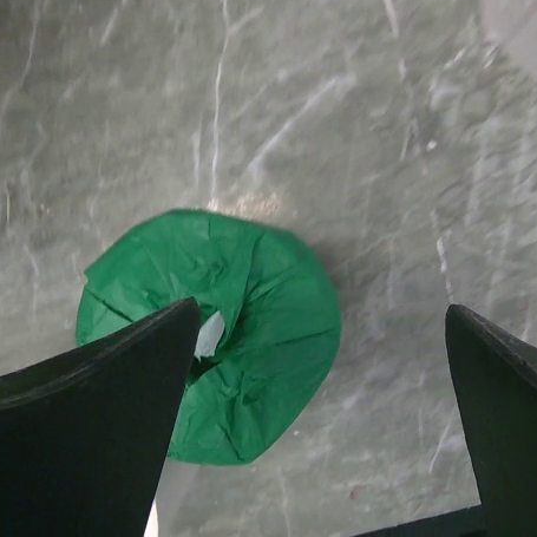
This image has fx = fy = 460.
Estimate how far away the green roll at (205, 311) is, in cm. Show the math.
Actual size ≈ 11.0 cm
Edge pixels: (136, 226), (294, 420)
Size in the image = √((294 − 136)² + (420 − 226)²) = 250 px
Distance from the camera = focal length × actual size / size in the image = 460 × 11.0 / 250 = 20.2 cm
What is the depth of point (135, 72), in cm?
30.5
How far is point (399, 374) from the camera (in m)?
0.320
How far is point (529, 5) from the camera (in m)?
0.266
